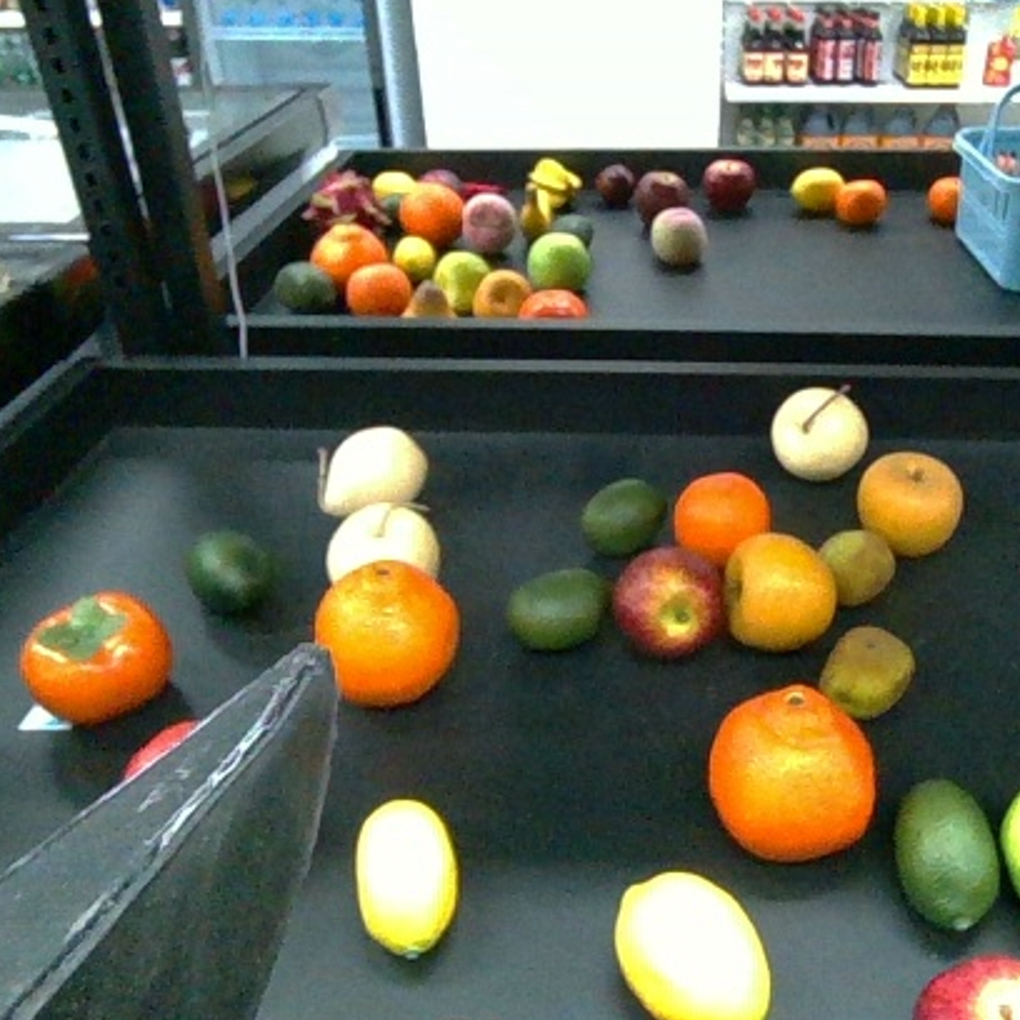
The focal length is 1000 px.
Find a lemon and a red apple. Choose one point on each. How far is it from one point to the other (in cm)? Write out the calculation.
Lemon: pixel (688, 948), depth ≈ 49.2 cm
Red apple: pixel (671, 588), depth ≈ 69.6 cm
Difference across the image ≈ 15.4 cm
Depth difference = 69.6 - 49.2 = 20.4 cm
Total distance = √(difference across the image² + depth difference²) = √(15.4² + 20.4²) = 25.6 cm
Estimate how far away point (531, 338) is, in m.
1.062
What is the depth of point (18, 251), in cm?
105.3
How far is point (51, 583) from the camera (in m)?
0.807
